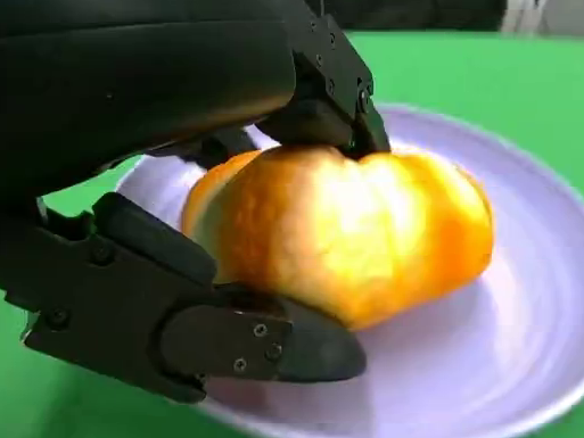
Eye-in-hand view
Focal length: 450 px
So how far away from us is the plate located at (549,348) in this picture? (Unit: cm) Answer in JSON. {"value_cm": 14.9}
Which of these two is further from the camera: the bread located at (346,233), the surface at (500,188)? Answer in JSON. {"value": "surface at (500,188)"}
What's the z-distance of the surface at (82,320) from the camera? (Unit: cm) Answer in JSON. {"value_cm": 7.9}
